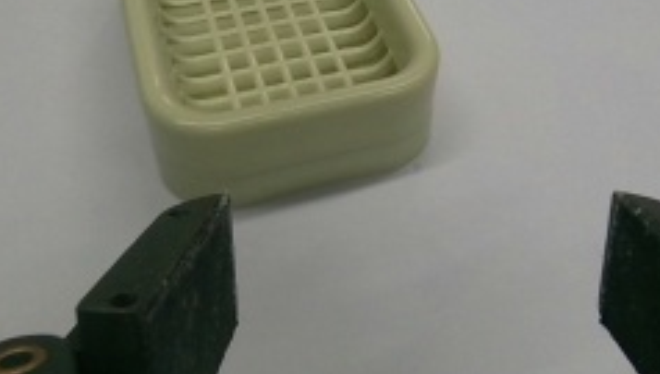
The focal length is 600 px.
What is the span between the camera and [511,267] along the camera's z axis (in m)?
0.169

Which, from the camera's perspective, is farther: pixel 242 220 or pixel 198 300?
pixel 242 220

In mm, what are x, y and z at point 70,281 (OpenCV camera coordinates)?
(-70, 26, 166)

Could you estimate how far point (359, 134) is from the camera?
0.558ft

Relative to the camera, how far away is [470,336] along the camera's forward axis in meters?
0.157

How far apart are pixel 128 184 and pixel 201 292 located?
109 millimetres

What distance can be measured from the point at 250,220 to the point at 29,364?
0.364ft

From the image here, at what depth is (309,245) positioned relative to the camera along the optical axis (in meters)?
0.172

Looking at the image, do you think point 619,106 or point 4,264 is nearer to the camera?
point 4,264

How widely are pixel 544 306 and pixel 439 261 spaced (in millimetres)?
31

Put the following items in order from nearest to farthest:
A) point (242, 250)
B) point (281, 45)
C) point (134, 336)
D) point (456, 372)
point (134, 336), point (456, 372), point (242, 250), point (281, 45)

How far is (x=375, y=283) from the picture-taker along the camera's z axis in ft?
0.543

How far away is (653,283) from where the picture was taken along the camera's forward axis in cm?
8.5

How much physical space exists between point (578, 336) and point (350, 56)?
109 millimetres

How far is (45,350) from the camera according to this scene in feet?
0.226

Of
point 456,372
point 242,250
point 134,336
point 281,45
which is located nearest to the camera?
point 134,336

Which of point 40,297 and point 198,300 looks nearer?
point 198,300

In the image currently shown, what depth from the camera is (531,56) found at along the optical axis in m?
0.220

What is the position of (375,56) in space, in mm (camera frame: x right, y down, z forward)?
(15, -43, 198)

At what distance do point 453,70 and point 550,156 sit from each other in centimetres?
4.8

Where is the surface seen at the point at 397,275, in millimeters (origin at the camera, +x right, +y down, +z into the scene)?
(19, 25, 167)

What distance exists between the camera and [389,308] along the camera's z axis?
161 mm

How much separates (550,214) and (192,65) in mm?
120
